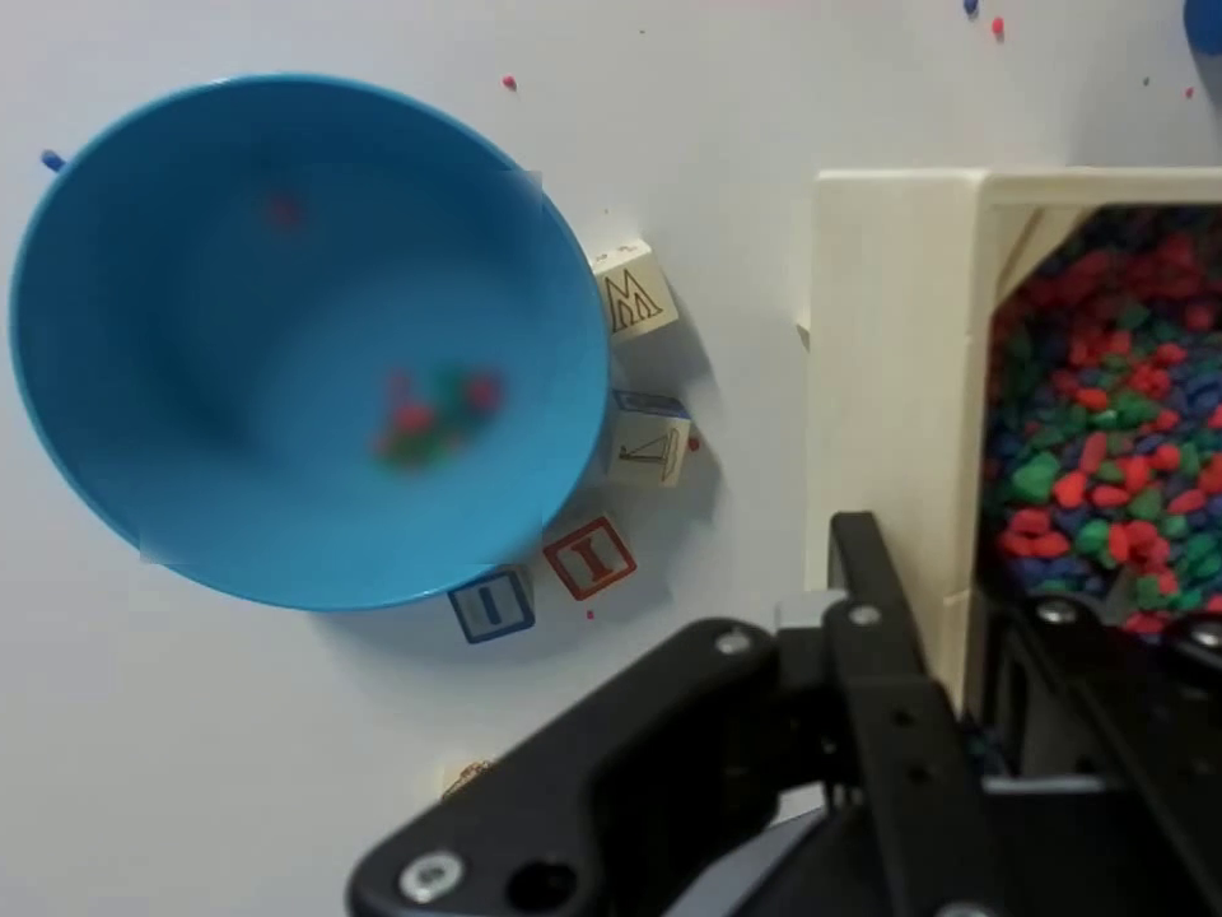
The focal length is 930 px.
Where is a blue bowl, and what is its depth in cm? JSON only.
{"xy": [194, 306], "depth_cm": 33.6}
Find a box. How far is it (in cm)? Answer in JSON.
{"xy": [896, 306], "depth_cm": 15.2}
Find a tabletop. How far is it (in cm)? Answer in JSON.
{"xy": [117, 764], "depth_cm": 40.2}
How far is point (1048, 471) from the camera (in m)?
0.178
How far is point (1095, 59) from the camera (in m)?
0.388
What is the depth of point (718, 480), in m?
0.418
